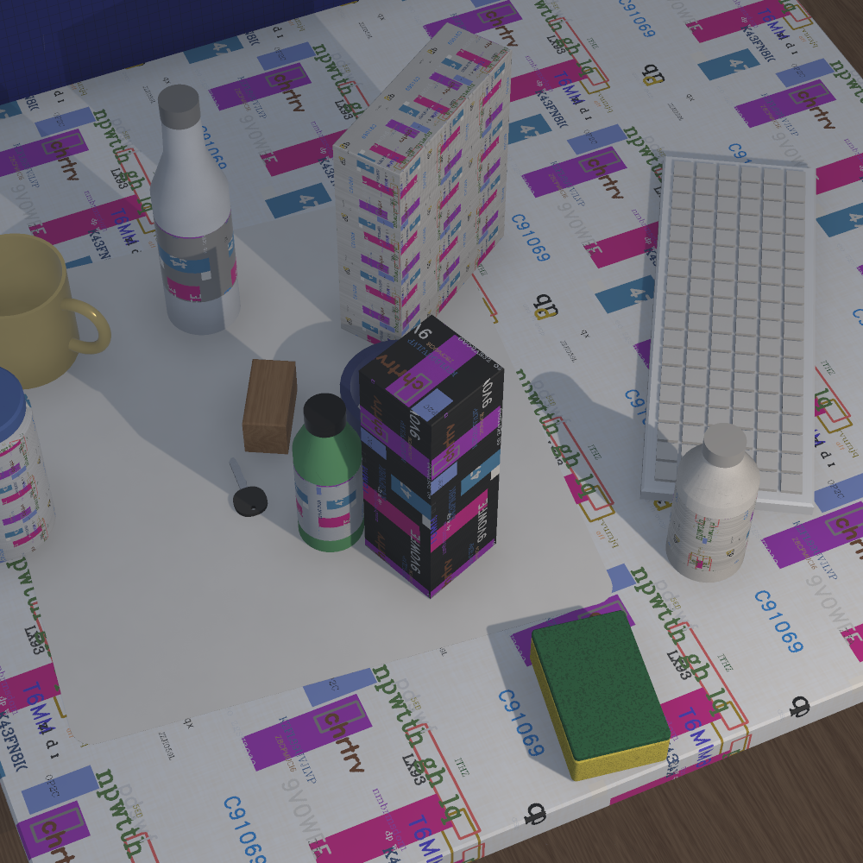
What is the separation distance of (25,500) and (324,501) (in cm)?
21.6

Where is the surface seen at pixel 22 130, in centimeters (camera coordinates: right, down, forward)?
(-35.7, -26.2, 187.2)

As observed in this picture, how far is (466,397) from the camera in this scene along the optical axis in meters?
1.425

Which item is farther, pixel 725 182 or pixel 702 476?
pixel 725 182

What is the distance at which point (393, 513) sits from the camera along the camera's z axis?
1.533 meters

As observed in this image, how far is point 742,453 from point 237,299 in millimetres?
458

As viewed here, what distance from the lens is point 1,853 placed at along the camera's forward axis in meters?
2.422

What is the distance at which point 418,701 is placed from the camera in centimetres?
152.2

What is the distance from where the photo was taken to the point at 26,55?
1.862m

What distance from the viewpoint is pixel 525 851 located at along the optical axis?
2.426 metres

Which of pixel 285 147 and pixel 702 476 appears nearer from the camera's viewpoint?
pixel 702 476

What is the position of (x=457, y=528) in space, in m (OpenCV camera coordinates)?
(0.019, 0.070, 1.536)

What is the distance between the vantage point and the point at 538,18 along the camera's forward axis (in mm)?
1963

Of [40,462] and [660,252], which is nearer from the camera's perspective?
[40,462]

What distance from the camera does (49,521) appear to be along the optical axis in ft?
5.227

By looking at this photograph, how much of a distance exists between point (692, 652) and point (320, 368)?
383 mm

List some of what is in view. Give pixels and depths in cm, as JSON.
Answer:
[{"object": "sponge", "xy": [599, 696], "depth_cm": 148.4}, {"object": "key", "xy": [247, 494], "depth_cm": 162.7}]

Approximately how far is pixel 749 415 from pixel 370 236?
324mm
